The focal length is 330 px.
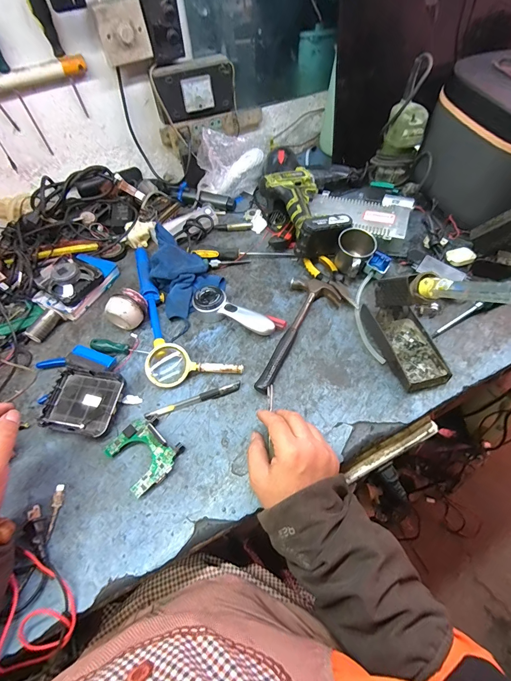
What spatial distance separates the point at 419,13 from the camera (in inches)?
68.39

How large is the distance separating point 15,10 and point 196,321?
24.30 inches

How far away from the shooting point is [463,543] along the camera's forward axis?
1.023 m

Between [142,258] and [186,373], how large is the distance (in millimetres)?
310

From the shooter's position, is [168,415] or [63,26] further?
[63,26]

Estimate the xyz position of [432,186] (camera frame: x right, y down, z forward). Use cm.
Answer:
(38.5, -33.5, 71.9)

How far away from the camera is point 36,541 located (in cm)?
38.3

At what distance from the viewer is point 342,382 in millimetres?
507

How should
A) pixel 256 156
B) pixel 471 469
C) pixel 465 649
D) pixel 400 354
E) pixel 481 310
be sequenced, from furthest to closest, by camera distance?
pixel 471 469
pixel 256 156
pixel 481 310
pixel 400 354
pixel 465 649

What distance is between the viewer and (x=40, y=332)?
0.598 metres

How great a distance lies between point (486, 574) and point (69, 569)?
4.066 feet

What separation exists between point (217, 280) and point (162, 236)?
150 millimetres

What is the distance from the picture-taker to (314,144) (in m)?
1.004

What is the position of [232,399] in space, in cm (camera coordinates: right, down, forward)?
(-3.5, 9.0, 50.1)

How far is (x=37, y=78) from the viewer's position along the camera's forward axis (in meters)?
0.637

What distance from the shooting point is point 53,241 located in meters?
0.753

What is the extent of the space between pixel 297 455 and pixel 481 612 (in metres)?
1.062

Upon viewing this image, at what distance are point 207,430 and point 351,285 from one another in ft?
1.258

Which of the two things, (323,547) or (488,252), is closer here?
(323,547)

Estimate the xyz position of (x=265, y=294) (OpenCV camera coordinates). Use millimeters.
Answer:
(19, -88, 638)

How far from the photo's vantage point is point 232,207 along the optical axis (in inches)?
32.22

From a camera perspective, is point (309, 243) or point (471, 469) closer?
point (309, 243)

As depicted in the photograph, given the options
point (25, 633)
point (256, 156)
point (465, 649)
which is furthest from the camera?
point (256, 156)
